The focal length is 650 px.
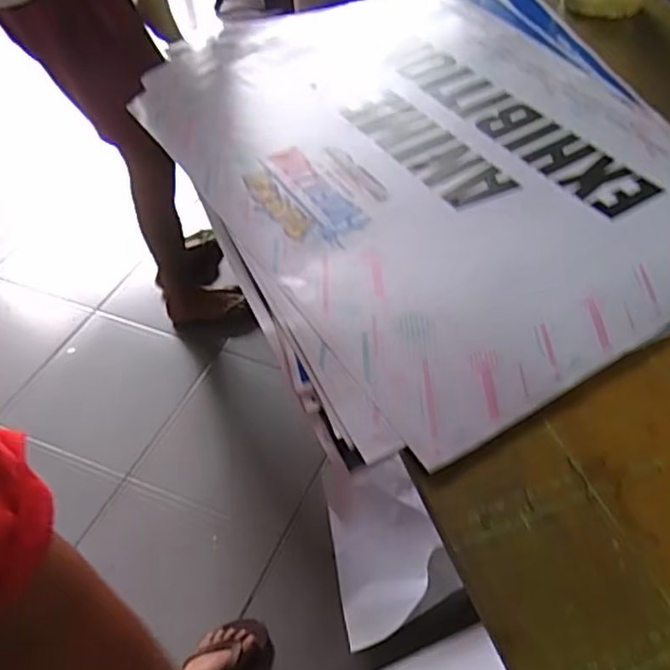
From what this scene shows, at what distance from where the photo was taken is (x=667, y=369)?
453mm

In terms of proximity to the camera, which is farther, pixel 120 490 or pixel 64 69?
pixel 120 490

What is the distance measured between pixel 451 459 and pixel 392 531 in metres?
0.942

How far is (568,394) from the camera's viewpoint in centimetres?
44.9

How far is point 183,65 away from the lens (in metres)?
0.846

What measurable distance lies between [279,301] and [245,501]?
1.026 meters

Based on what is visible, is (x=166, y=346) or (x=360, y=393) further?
(x=166, y=346)

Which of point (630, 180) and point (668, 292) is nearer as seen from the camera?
point (668, 292)

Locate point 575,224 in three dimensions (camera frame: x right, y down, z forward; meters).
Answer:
(0.209, -0.096, 0.552)

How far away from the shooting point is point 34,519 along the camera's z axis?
28.4 cm

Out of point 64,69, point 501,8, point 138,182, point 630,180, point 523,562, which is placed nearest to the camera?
point 523,562

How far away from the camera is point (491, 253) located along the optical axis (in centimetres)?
53.0

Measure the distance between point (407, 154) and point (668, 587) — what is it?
0.448m

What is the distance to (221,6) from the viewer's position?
1096 millimetres

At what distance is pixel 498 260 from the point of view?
1.718 feet

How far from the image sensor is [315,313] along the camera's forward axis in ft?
1.712

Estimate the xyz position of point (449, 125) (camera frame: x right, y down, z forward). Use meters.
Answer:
(0.120, -0.219, 0.677)

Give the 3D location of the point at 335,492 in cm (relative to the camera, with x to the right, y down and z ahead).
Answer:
(0.3, 34.2, 139.6)

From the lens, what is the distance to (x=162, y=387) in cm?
175.1

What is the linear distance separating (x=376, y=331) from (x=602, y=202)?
9.99 inches

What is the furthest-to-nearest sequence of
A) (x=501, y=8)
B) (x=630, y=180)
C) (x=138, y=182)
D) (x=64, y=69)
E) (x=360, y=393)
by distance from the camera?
(x=138, y=182), (x=64, y=69), (x=501, y=8), (x=630, y=180), (x=360, y=393)

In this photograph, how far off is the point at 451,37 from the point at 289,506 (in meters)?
1.000

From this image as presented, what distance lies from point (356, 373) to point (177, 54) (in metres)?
0.583
